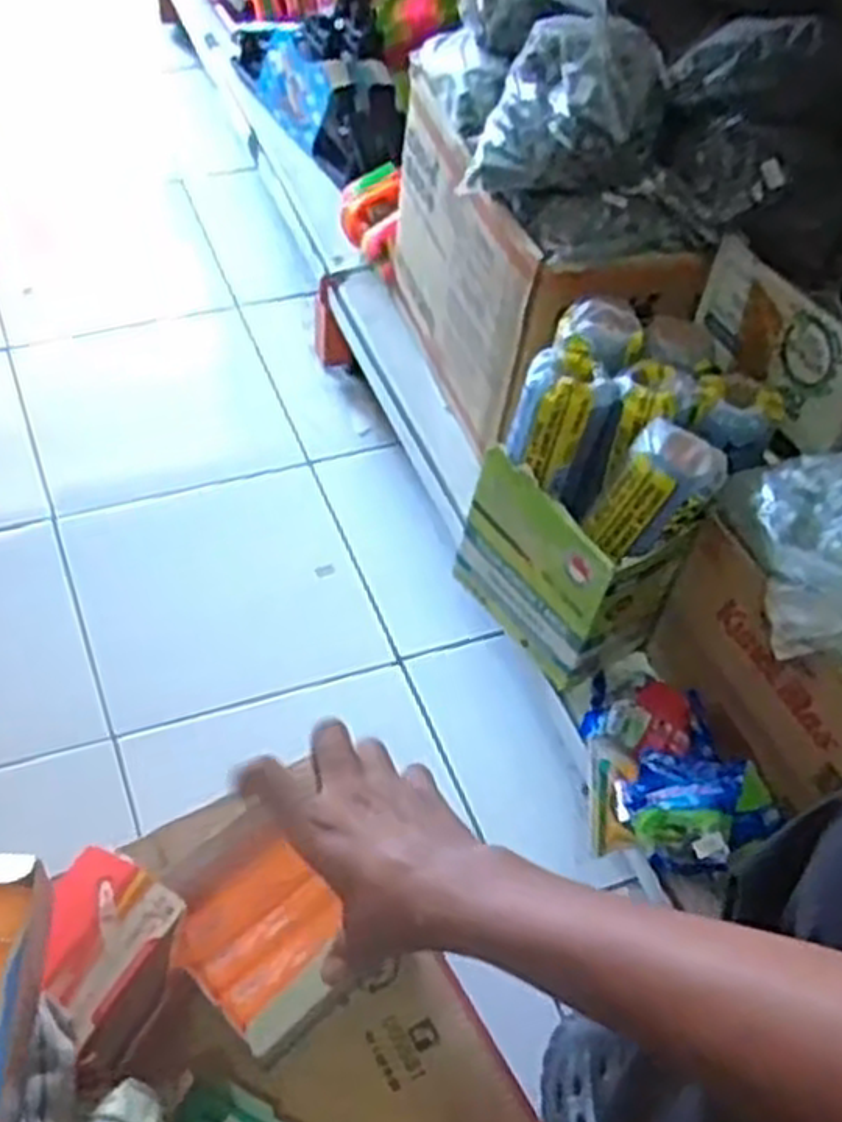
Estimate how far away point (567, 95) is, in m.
0.814
